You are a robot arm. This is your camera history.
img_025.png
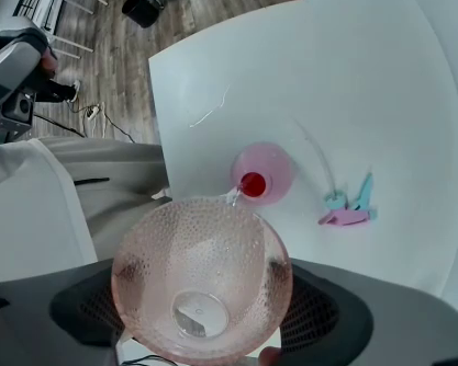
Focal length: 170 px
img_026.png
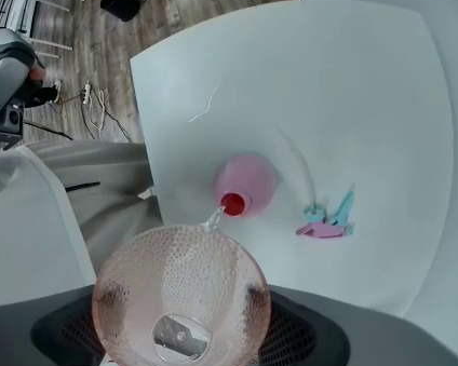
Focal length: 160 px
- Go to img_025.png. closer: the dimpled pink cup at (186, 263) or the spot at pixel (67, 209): The dimpled pink cup at (186, 263).
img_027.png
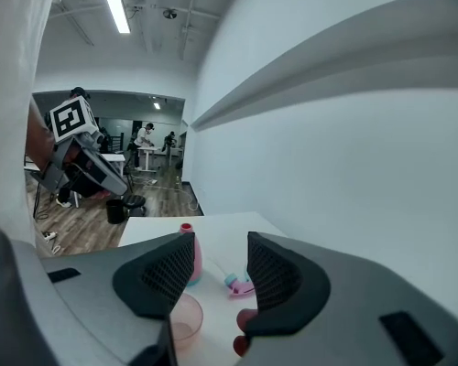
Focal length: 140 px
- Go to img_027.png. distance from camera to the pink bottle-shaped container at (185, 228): 0.281 m.
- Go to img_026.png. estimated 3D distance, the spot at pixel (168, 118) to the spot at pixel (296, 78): 0.229 m.
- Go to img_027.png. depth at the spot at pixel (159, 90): 2.713 m.
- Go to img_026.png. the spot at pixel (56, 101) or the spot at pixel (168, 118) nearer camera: The spot at pixel (168, 118).
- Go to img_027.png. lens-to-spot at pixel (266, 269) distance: 0.068 m.
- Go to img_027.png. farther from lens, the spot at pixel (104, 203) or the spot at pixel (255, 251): The spot at pixel (104, 203).
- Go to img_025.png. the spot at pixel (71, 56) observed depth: 1.292 m.
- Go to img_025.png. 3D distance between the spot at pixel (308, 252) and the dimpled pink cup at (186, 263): 0.293 m.
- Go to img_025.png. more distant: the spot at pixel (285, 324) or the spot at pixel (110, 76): The spot at pixel (110, 76).
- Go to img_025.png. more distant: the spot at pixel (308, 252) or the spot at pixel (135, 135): The spot at pixel (135, 135).
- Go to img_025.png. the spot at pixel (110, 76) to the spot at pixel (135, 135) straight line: 0.800 m.
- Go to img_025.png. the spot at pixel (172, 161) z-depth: 0.321 m.
